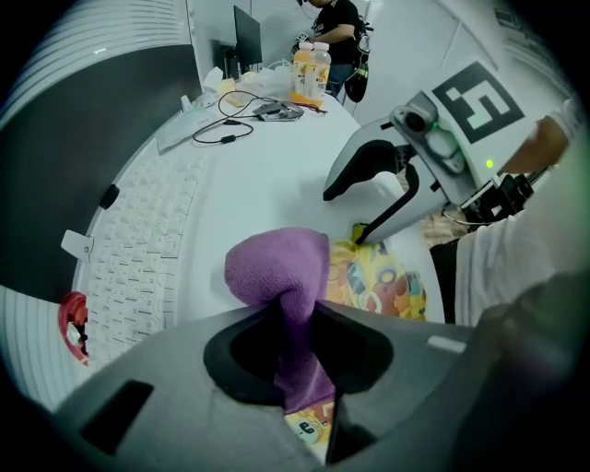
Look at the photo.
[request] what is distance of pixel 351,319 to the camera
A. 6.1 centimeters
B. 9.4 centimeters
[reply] A.
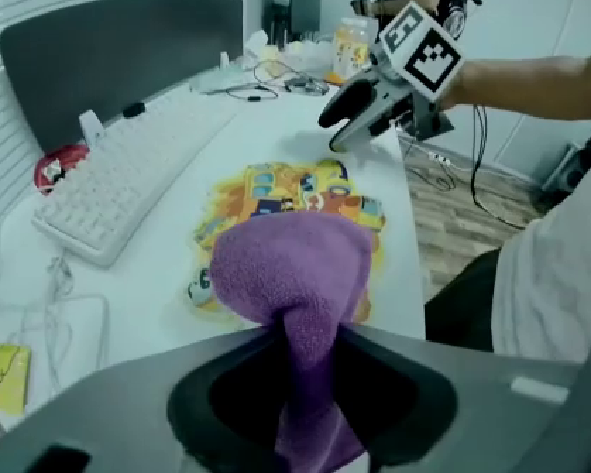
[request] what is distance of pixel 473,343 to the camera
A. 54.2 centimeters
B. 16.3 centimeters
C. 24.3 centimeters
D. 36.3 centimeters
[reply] C.
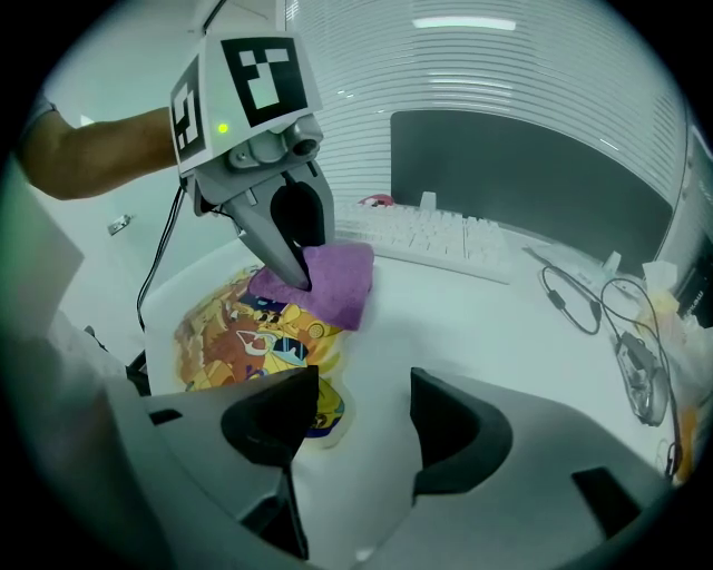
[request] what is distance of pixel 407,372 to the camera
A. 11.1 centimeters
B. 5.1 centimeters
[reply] A.
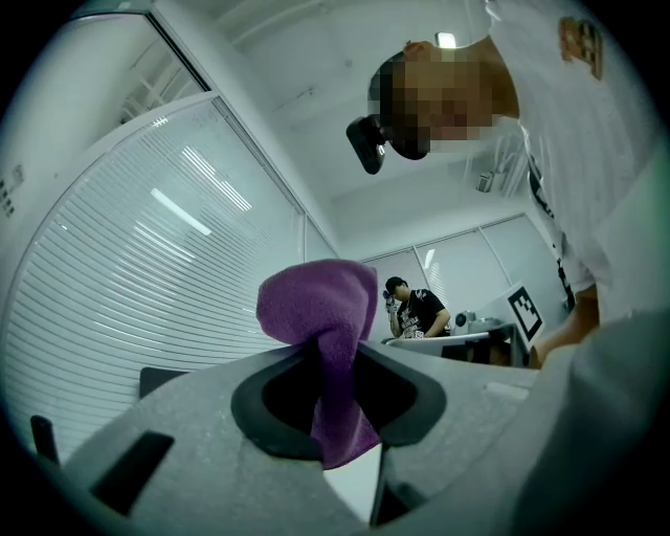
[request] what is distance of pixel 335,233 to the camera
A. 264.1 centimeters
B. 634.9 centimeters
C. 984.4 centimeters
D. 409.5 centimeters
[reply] A.
